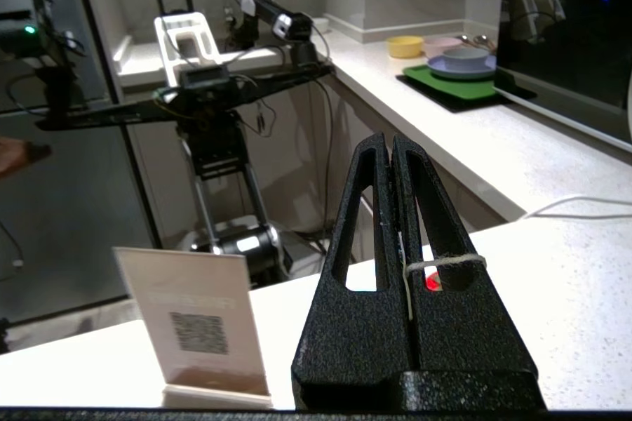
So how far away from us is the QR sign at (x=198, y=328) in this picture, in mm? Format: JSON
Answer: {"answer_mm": 364}
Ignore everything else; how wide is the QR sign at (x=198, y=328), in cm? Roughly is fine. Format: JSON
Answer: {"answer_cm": 4}
